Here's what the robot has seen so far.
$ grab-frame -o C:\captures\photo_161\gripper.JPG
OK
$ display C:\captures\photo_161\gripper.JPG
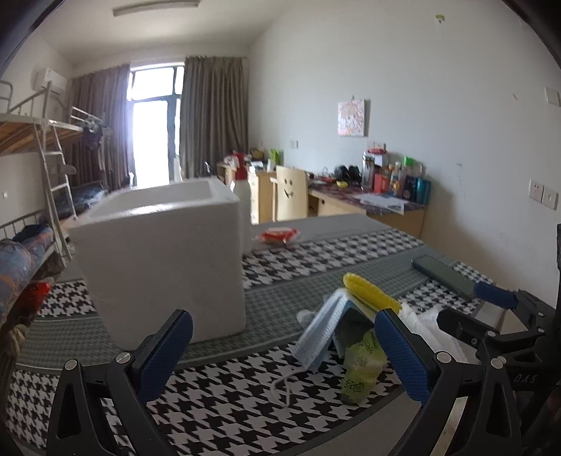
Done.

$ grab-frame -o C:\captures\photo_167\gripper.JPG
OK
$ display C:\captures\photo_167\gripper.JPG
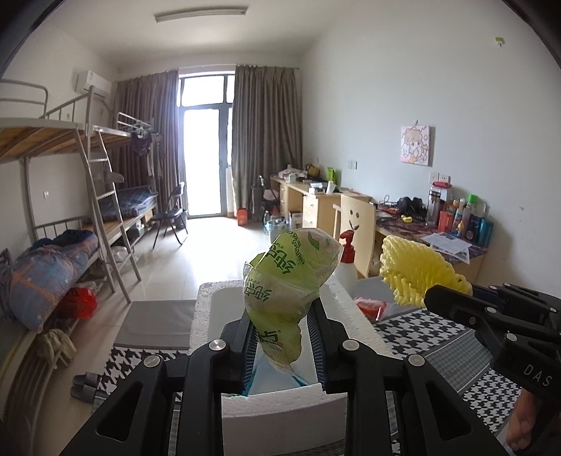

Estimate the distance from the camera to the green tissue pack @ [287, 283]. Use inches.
About 3.8 inches
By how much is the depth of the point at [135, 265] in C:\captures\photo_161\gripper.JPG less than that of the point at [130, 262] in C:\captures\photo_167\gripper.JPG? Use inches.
75.9 inches
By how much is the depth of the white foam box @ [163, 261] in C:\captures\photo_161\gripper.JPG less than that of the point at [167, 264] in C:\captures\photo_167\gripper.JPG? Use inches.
78.6 inches
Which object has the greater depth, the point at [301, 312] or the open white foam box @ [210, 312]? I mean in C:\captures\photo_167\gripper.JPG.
The open white foam box @ [210, 312]
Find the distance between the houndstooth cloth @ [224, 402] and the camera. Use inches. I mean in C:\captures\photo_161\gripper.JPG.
About 6.0 inches
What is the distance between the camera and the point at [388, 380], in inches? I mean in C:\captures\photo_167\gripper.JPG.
About 2.3 inches
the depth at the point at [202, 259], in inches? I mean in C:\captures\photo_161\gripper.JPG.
About 7.6 inches
